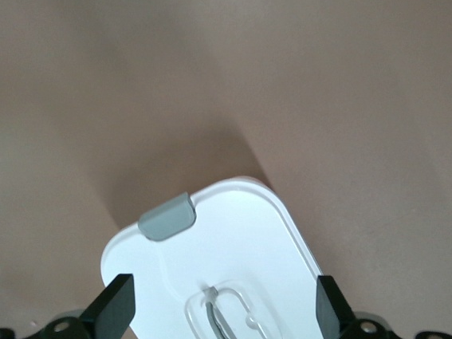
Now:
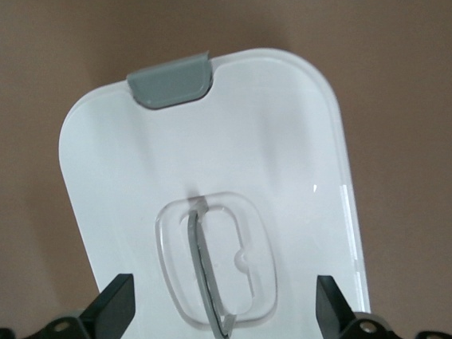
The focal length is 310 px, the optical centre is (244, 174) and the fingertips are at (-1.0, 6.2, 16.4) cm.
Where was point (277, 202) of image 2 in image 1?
[263, 279]
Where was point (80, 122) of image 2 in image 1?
[114, 260]
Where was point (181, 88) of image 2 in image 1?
[176, 224]
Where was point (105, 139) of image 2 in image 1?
[134, 266]
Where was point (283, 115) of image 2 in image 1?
[251, 223]
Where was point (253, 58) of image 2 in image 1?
[219, 191]
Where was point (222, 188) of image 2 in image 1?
[224, 278]
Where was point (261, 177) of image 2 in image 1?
[247, 265]
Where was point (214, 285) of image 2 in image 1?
out of view
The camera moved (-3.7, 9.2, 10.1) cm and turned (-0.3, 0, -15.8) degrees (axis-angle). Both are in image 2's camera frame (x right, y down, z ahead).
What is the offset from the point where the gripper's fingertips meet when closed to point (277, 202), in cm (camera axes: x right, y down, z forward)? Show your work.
Same point in image 1: (263, 279)
Lens distortion: small
Without the rotation = (263, 279) rotated by (0.3, 0, 15.8) degrees = (234, 278)
Parallax in y = 278 - 202 = 76 px
Pixels from centre = 278 - 174 = 104 px
Depth = (focal length * move down - pixels from centre * move ahead) / parallax = (310 * 9.2 - 104 * 10.1) / 76 = (2852 - 1050.4) / 76 = 1801.6 / 76 = 23.7 cm
Right of the camera = (x - centre x) * depth / focal length = (277 - 244) * 23.7 / 310 = 2.5 cm
Down from the camera = (y - centre y) * depth / focal length = (202 - 174) * 23.7 / 310 = 2.1 cm
Offset = (right, down, depth) - fingertips = (2.5, 2.1, 23.7) - (-1.0, 6.2, 16.4) = (3.5, -4.1, 7.3) cm
Would the fingertips close on that exact spot? no
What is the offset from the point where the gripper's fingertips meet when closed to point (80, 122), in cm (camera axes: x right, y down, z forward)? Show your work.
Same point in image 1: (114, 260)
Lens distortion: small
Without the rotation = (114, 260) rotated by (0.3, 0, 15.8) degrees = (96, 220)
Parallax in y = 220 - 122 = 98 px
Pixels from centre = 220 - 174 = 46 px
Depth = (focal length * move down - pixels from centre * move ahead) / parallax = (310 * 9.2 - 46 * 10.1) / 98 = (2852 - 464.6) / 98 = 2387.4 / 98 = 24.4 cm
Right of the camera: about -13.1 cm
Down from the camera: about -4.2 cm
Offset = (right, down, depth) - fingertips = (-13.1, -4.2, 24.4) - (-1.0, 6.2, 16.4) = (-12.1, -10.4, 8.0) cm
Would the fingertips close on that exact spot? no
